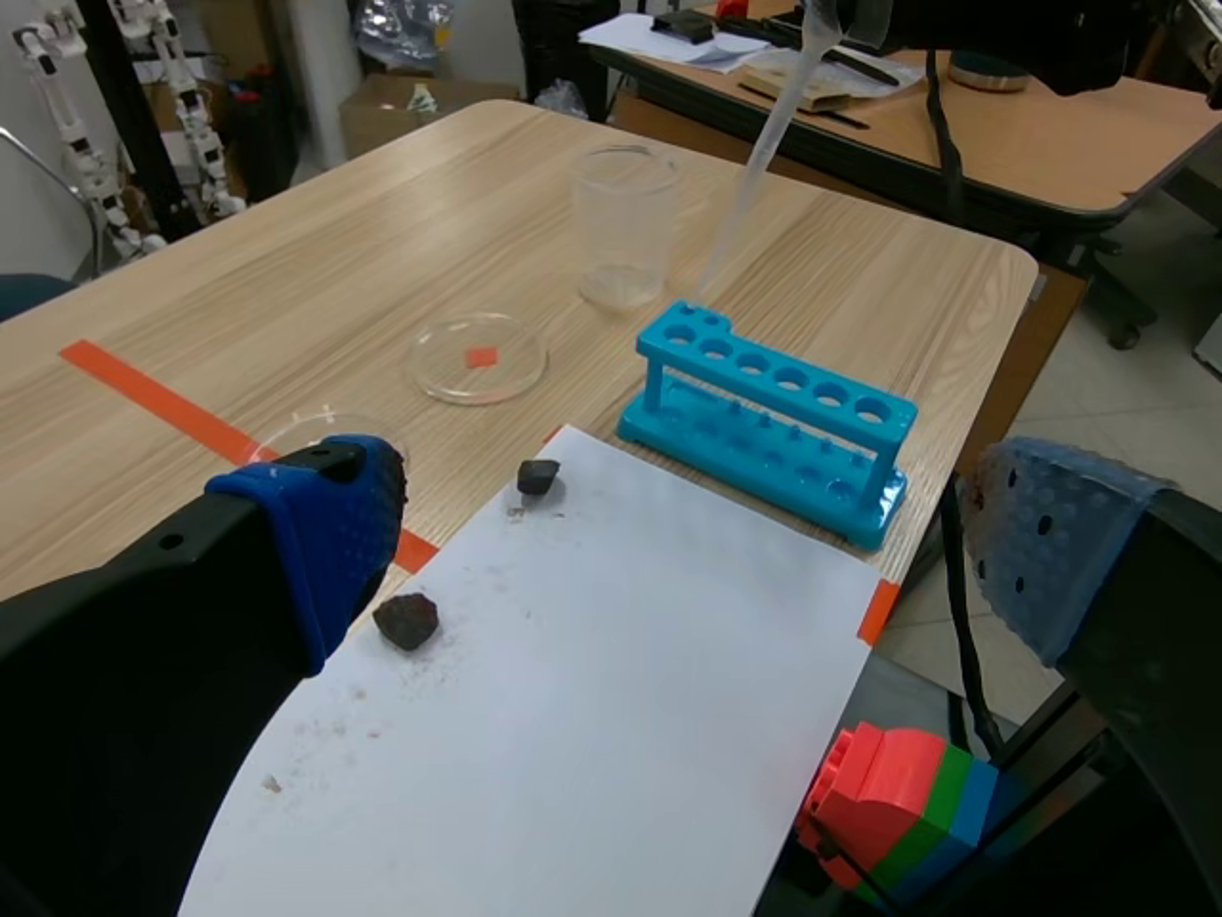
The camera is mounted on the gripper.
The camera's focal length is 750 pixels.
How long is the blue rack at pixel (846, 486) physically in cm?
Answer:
16.2cm
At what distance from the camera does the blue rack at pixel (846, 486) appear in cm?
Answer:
42.0cm
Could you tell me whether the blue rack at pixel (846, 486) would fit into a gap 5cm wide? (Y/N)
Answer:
N
